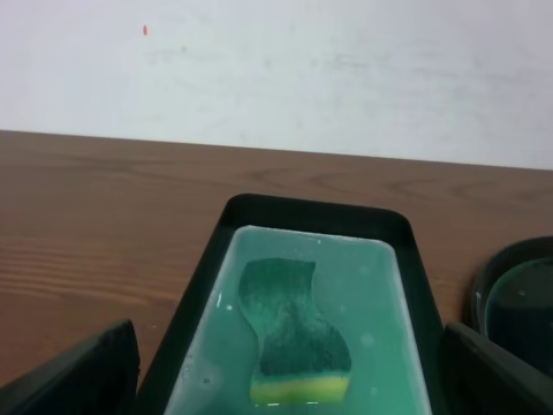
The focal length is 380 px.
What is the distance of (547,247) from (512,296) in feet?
0.33

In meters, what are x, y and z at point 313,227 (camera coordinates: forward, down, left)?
(0.407, 0.022, -0.041)

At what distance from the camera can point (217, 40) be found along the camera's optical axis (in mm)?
525

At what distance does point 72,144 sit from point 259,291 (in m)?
0.45

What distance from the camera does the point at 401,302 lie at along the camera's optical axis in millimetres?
328

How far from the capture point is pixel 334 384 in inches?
9.26

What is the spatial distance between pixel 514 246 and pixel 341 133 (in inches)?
11.88

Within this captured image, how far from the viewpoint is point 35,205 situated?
0.43 metres

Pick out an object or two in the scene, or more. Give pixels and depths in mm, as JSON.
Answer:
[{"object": "sponge", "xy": [283, 311], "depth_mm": 274}, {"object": "teal dish", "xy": [195, 311], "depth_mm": 301}]

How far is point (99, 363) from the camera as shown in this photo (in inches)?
3.09

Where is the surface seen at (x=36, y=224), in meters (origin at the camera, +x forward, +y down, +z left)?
(0.404, 0.018, 0.256)

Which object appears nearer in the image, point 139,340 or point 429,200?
point 139,340

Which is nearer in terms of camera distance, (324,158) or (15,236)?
(15,236)

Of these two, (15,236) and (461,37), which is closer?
(15,236)

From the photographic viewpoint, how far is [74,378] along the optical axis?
0.07 metres

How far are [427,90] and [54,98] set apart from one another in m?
0.57

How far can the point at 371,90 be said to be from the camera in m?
0.56

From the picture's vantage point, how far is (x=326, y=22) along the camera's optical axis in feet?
1.67
